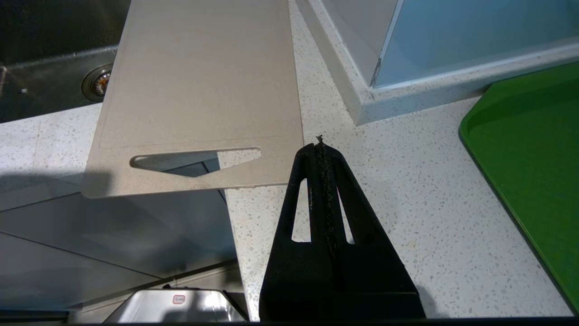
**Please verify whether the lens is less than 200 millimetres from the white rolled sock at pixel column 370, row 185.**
not in frame

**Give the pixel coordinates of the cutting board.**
column 198, row 82

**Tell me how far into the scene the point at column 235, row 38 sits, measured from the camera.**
427 millimetres

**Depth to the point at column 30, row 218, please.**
408 millimetres

